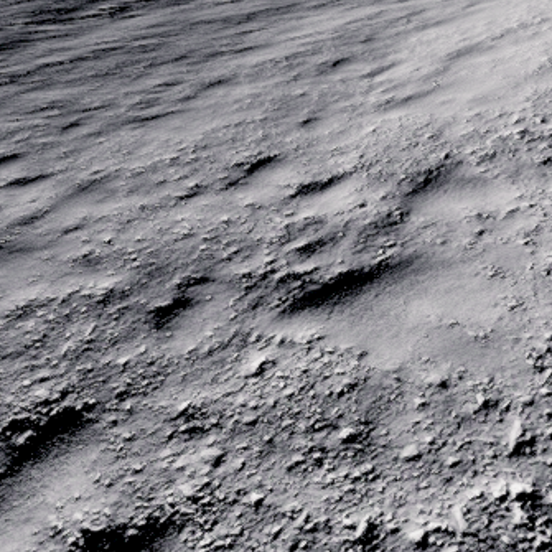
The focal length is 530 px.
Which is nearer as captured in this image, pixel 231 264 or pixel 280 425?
pixel 280 425

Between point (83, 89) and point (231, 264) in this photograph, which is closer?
point (231, 264)

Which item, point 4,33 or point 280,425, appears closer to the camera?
point 280,425

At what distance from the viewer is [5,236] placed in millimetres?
5816

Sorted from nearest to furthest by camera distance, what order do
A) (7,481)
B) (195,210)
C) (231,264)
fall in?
(7,481), (231,264), (195,210)

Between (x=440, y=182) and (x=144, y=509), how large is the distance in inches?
153

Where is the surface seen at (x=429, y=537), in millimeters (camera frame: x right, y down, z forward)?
(706, 1219, 2424)

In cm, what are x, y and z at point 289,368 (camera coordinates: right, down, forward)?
(8, 62, 349)

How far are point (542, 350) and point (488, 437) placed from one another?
2.30ft

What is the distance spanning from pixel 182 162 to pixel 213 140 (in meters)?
0.69

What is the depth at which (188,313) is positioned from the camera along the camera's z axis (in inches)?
167

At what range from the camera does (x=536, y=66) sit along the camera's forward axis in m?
6.82

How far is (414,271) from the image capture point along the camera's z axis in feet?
13.3

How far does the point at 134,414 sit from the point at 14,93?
976 cm

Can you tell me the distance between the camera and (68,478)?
306 centimetres

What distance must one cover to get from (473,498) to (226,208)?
3862 millimetres

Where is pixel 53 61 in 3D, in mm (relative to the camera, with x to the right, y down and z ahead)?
(-5394, -5140, 12750)

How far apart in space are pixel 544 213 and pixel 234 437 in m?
2.97

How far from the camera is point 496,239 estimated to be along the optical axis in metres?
4.11

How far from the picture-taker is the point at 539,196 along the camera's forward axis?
4.46m

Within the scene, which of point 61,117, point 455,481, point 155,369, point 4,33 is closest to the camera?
point 455,481

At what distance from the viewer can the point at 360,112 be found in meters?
7.32

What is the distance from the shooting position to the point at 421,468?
8.97 ft
